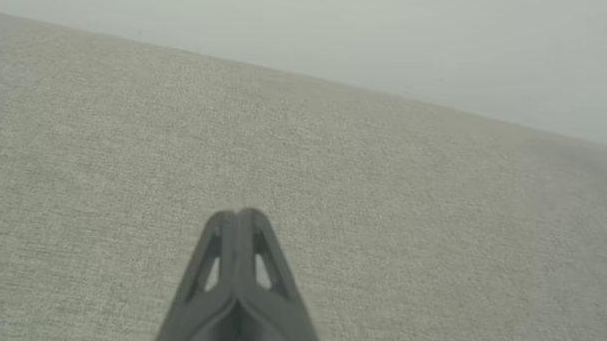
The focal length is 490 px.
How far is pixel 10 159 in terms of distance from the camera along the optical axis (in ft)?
0.838

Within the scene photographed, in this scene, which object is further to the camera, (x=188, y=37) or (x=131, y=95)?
(x=188, y=37)

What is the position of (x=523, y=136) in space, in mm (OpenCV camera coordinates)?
(207, -32, 483)

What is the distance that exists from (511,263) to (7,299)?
0.271 m

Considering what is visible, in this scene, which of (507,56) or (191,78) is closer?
(191,78)

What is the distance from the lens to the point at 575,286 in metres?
0.304

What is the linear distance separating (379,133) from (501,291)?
0.539 feet

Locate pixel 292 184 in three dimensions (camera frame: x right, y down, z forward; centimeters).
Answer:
(-0.7, 0.8, 30.6)

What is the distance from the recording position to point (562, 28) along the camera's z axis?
677mm

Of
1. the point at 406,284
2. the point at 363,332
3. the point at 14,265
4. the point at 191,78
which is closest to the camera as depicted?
the point at 14,265

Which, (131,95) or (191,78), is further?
(191,78)

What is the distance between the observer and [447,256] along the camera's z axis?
0.293 m

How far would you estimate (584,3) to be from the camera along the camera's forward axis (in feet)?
2.167

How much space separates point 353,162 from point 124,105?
16.4 centimetres

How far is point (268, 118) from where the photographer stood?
37.5 cm

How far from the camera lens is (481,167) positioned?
1.300 ft

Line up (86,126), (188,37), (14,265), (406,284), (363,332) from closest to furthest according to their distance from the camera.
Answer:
(14,265) < (363,332) < (406,284) < (86,126) < (188,37)

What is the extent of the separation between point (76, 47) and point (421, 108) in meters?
0.317

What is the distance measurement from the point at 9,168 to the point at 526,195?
348 mm

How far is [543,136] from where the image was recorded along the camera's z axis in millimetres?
498

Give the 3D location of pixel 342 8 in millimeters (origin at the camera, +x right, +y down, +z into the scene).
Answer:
(48, -206, 636)

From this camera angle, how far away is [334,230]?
28.1cm

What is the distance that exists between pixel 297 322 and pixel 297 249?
186mm
